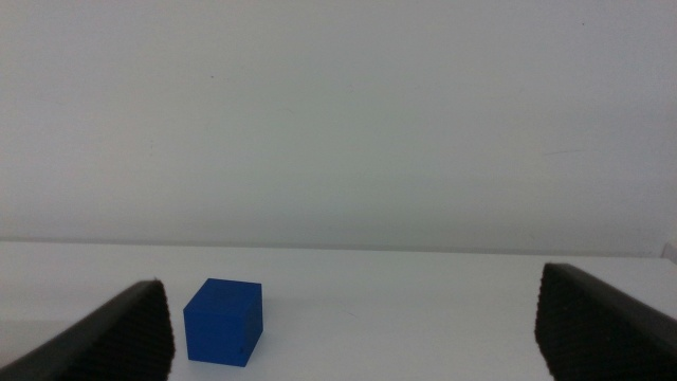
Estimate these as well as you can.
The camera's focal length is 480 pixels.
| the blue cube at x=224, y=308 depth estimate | 406 mm |
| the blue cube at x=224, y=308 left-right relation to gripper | left |
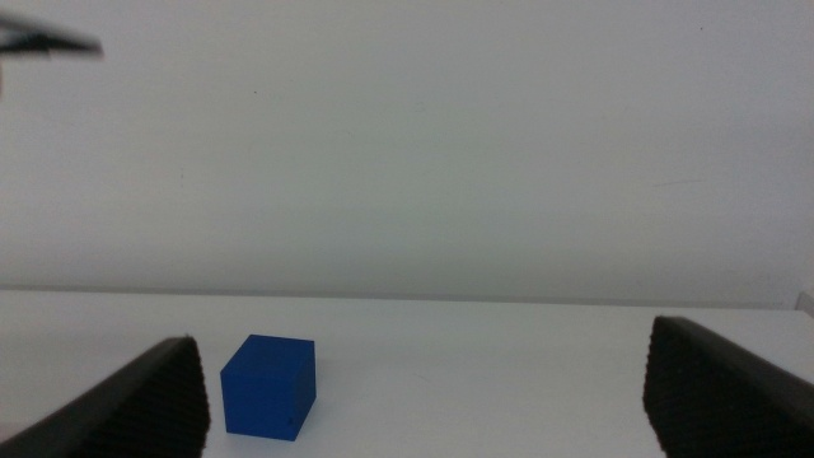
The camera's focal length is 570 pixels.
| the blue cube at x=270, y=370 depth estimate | 407 mm |
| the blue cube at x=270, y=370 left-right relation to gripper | left |
